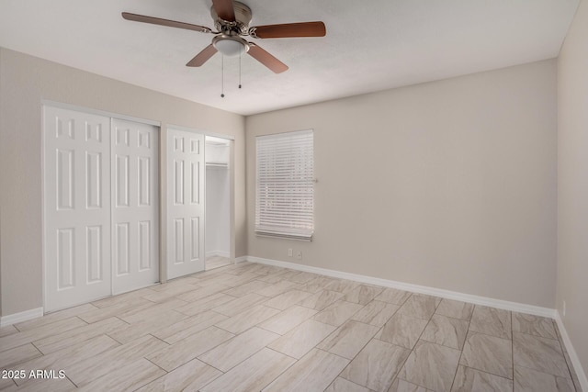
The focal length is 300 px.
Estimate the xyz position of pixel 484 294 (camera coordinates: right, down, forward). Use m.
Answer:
(2.19, 1.13, 3.41)

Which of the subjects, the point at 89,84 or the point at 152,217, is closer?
the point at 89,84

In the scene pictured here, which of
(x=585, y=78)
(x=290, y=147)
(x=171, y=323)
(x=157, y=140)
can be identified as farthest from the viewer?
(x=290, y=147)

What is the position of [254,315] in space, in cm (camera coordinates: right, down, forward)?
(-43, 128, 317)

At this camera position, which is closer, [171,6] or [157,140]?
[171,6]

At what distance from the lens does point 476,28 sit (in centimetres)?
252

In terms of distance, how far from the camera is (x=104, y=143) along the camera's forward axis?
362cm

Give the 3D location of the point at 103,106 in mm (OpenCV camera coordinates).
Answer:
(-2288, -1070, 3561)

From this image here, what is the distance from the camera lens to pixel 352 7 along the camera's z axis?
7.35 feet

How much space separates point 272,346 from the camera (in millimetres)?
2545

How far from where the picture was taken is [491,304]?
3.36 meters

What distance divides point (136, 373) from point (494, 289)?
363 cm

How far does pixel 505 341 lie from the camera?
2621 millimetres

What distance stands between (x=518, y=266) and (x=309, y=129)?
3.24 meters

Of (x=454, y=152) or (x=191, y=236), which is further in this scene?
(x=191, y=236)

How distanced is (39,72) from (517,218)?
5.30 metres

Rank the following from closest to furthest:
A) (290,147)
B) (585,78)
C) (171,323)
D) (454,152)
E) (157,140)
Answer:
(585,78)
(171,323)
(454,152)
(157,140)
(290,147)

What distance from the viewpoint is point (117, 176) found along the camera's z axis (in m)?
3.78

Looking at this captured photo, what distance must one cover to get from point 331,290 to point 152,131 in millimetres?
3292

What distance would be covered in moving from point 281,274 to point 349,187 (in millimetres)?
1729

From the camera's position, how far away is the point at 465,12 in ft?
7.50

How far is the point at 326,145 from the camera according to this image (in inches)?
180

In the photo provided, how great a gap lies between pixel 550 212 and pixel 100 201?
5032mm
